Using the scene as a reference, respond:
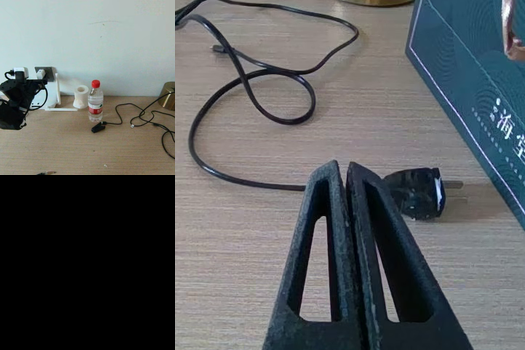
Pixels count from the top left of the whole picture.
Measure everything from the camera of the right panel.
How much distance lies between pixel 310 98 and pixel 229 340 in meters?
0.199

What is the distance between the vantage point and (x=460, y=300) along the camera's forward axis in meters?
0.248

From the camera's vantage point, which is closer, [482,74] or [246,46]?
[482,74]

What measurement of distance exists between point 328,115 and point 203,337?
184 millimetres

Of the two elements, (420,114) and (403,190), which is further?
(420,114)

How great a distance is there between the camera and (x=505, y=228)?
0.932 ft

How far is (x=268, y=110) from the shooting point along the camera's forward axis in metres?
0.346

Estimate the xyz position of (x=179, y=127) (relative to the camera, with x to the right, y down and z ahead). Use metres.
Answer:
(-0.120, -0.033, 0.323)

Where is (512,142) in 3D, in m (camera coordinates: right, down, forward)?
(0.093, -0.019, 0.285)

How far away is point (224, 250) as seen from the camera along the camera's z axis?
25.4 centimetres

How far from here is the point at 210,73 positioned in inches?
14.58

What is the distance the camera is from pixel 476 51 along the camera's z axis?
30.9 cm

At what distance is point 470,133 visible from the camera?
12.76 inches

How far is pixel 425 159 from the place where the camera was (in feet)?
1.055

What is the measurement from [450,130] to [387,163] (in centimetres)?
5.8

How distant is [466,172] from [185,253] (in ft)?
0.600

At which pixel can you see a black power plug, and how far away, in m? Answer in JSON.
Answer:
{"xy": [420, 193], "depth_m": 0.274}
